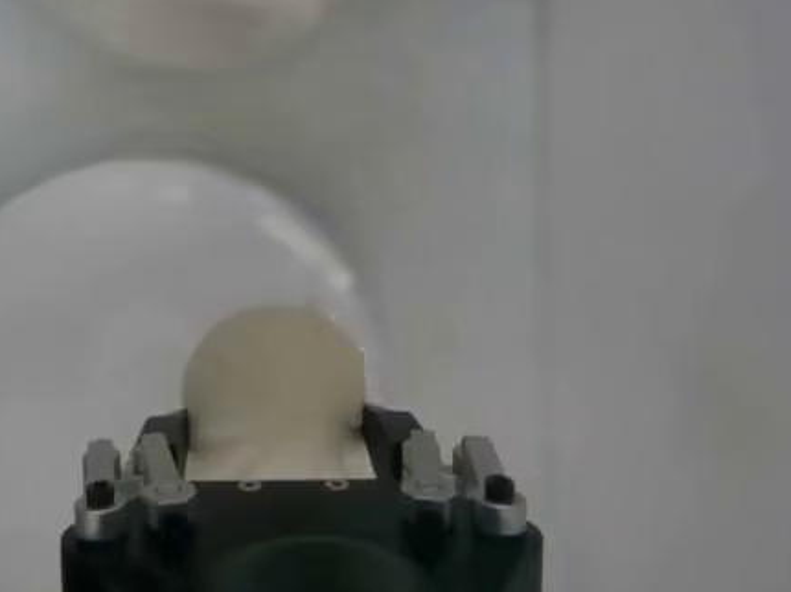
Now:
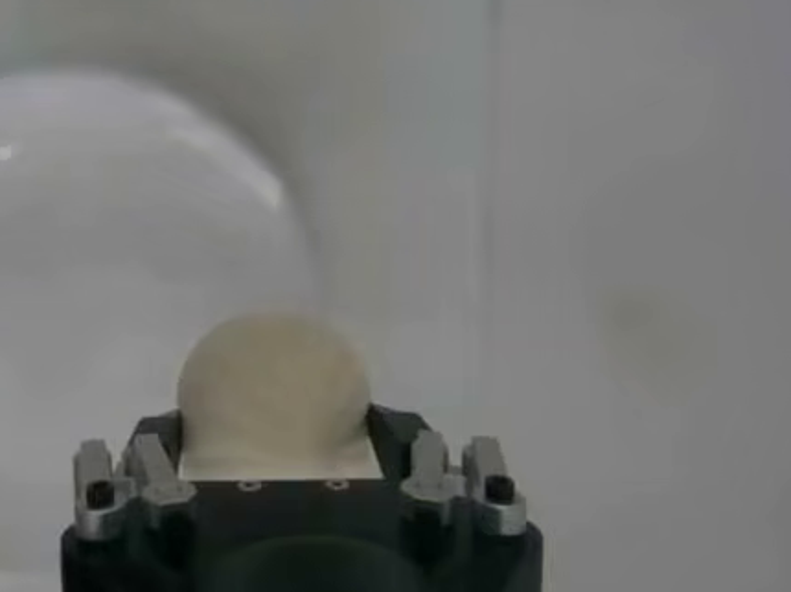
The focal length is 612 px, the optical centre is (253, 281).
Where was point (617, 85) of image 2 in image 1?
[649, 165]
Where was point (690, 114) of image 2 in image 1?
[723, 191]
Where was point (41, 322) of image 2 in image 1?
[101, 411]
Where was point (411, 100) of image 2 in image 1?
[449, 184]
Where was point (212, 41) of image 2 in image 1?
[262, 136]
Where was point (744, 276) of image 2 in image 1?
[786, 348]
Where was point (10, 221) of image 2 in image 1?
[73, 314]
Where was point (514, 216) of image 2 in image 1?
[553, 294]
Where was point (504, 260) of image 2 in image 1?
[545, 337]
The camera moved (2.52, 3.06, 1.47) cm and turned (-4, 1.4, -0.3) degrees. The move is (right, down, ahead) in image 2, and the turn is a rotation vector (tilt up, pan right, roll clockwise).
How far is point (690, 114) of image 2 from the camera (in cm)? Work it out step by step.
Same point in image 1: (723, 191)
Lens distortion: small
Corrected for the turn = (723, 191) rotated by (4, -1.4, 0.3) degrees = (706, 151)
Shift in y = 151 - 114 = 37 px
Pixels from centre = 151 - 281 = -130 px
Depth = (focal length * move down - pixels from centre * move ahead) / shift = (612 * 3.06 - (-130) * 1.47) / 37 = (1872.72 - (-191.1)) / 37 = 2063.82 / 37 = 55.8 cm
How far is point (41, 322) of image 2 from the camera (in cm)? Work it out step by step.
Same point in image 1: (101, 411)
Lens distortion: small
Corrected for the turn = (101, 411) rotated by (4, -1.4, 0.3) degrees = (86, 367)
Shift in x = 86 - 41 = 45 px
Pixels from centre = 86 - 253 = -167 px
Depth = (focal length * move right - pixels from centre * move ahead) / shift = (612 * 2.52 - (-167) * 1.47) / 45 = (1542.24 - (-245.49)) / 45 = 1787.73 / 45 = 39.7 cm
